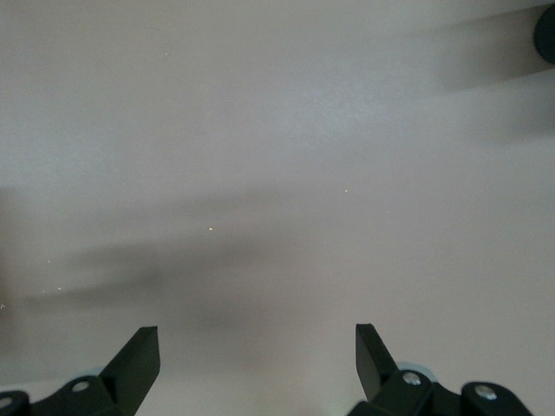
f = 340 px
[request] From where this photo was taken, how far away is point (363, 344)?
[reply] Point (363, 344) sits 0.142 metres from the camera.
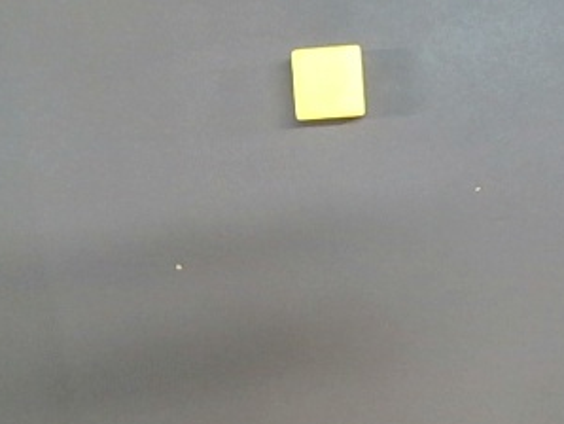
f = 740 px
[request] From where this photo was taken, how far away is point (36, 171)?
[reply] Point (36, 171) sits 0.608 metres from the camera.
